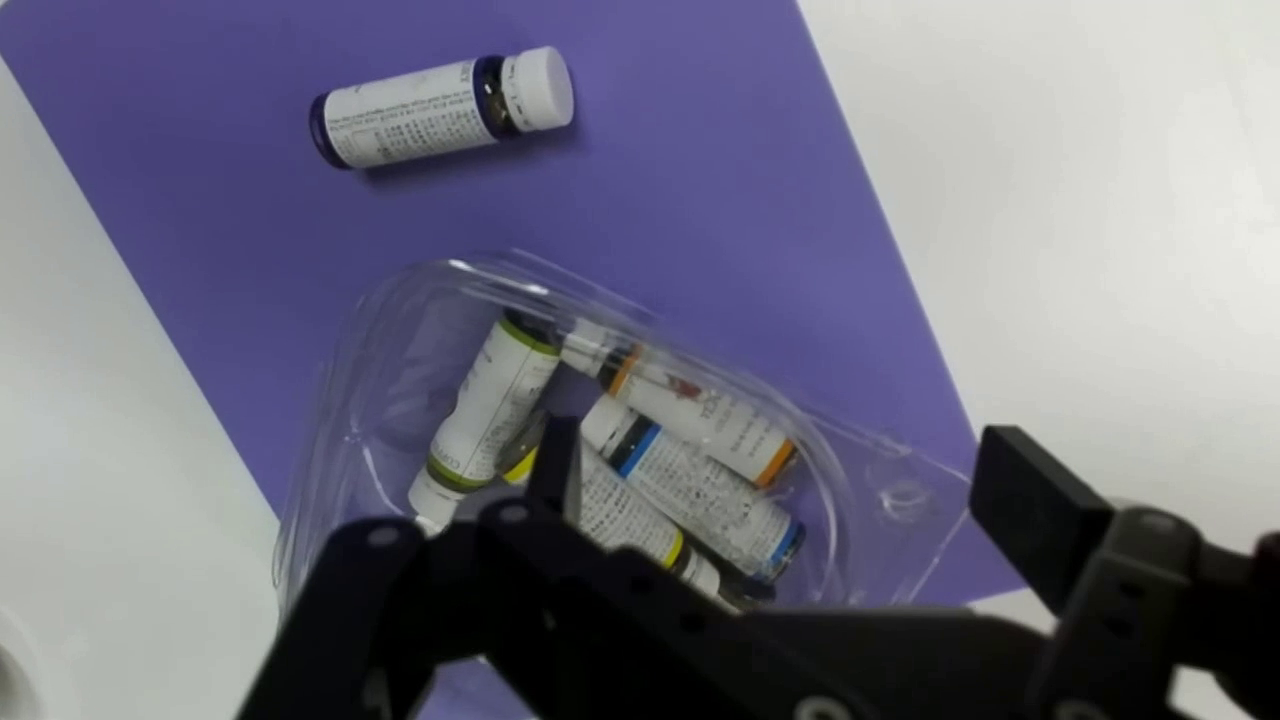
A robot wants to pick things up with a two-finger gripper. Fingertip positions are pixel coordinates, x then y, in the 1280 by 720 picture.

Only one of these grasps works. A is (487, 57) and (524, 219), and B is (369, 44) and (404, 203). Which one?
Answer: B

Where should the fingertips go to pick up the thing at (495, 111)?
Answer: [[436, 34], [470, 186]]

